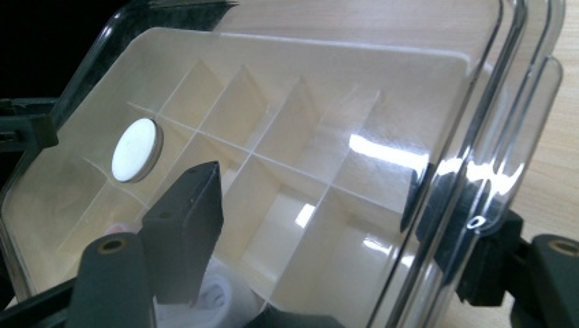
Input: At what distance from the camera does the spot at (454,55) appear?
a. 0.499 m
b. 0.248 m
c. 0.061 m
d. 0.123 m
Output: d
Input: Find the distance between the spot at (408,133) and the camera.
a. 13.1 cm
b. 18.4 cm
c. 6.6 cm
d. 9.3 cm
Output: b
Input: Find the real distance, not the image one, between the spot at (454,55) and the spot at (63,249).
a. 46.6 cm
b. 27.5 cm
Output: b
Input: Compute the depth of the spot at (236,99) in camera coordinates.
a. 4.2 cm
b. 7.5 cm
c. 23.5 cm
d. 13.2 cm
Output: c
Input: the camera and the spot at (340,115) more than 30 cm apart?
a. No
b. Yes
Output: a
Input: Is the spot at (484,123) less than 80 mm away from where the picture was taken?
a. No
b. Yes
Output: a
